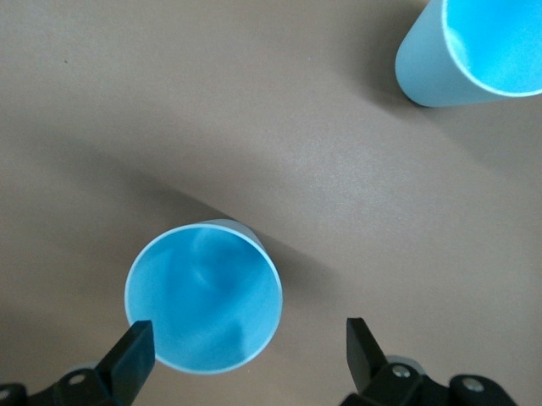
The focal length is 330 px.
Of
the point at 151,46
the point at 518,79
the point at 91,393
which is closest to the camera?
the point at 91,393

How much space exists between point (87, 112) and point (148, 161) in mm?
53

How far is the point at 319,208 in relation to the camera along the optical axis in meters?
0.234

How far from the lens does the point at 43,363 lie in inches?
9.56

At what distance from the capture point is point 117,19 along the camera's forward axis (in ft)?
0.716

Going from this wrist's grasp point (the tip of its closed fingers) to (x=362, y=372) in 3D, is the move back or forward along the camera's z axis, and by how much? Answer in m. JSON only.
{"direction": "back", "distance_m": 0.041}

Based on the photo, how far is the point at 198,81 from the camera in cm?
22.3

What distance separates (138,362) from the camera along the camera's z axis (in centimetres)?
13.1

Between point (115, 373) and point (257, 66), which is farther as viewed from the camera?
point (257, 66)

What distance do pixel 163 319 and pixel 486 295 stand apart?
0.229m

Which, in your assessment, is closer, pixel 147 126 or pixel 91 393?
pixel 91 393

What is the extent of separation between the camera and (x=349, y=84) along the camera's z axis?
22.5 cm

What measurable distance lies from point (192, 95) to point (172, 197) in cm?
7.2

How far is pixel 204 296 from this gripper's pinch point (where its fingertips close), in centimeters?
7.0

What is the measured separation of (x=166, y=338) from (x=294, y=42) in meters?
0.199

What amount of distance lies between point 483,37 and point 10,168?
1.070 feet

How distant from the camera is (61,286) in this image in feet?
0.778

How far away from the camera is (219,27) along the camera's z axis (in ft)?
0.721

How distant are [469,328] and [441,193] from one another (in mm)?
107

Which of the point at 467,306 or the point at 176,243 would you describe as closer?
the point at 176,243

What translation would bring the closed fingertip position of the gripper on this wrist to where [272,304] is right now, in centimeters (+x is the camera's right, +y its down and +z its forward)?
(1.0, -0.6, 1.2)

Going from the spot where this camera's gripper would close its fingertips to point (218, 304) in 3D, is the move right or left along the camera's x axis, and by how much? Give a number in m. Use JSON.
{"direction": "left", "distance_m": 0.026}

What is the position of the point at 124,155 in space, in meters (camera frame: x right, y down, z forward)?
(-0.104, -0.034, 0.228)

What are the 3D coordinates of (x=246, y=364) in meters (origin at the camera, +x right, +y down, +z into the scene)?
(-0.020, 0.121, 0.246)

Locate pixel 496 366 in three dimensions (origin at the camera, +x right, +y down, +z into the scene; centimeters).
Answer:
(17.2, 12.5, 25.0)

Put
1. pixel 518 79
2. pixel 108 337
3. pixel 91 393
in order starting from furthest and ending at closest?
pixel 108 337 → pixel 518 79 → pixel 91 393

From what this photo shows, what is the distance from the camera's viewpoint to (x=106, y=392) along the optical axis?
0.093 metres
